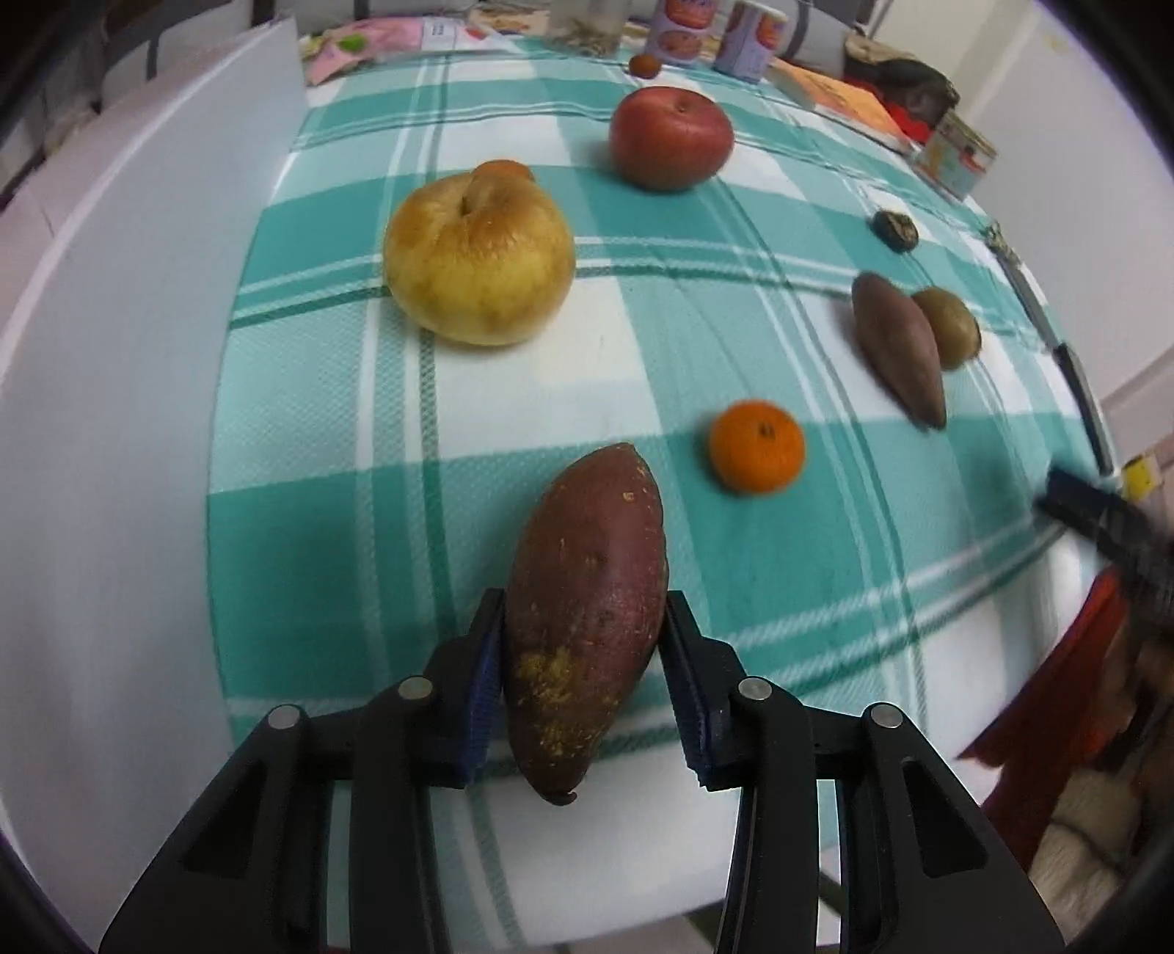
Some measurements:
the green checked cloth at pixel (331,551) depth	125 mm
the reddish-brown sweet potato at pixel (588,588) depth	90 mm
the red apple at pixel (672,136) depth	174 mm
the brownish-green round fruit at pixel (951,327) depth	168 mm
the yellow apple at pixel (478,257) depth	118 mm
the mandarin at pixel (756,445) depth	135 mm
